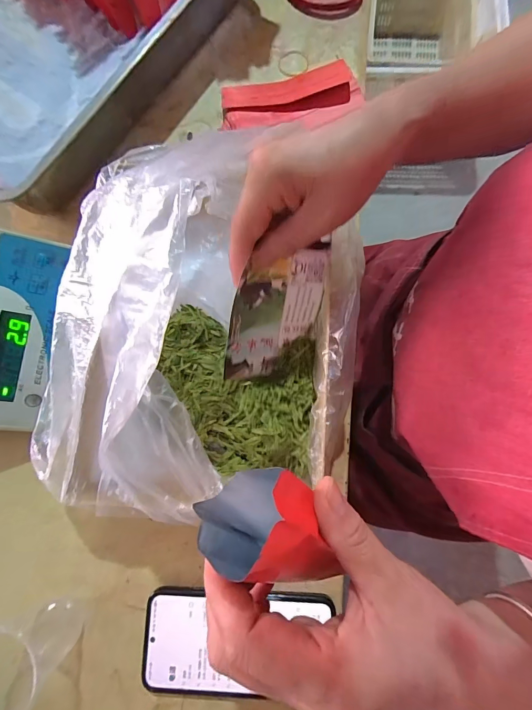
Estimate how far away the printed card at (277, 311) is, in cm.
30.1
